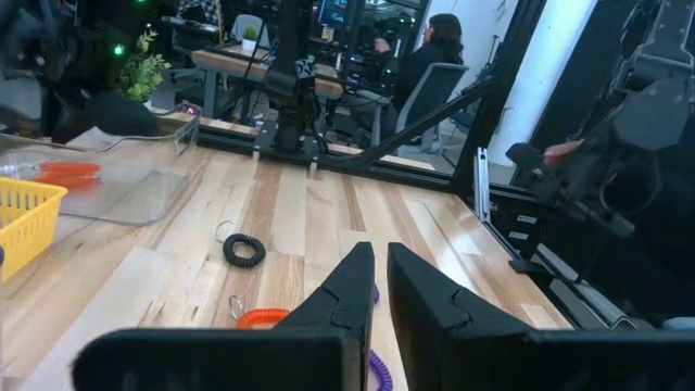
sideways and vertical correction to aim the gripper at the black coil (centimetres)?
12.2 to the left, 13.0 down
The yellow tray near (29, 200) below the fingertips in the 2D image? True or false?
False
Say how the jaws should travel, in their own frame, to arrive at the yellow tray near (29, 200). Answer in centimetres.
29.7 to the left, 5.2 down, 19.4 forward
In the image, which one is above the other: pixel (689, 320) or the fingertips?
The fingertips
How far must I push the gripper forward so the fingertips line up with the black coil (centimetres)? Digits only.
22.3
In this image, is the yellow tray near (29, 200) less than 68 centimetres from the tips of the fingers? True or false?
True
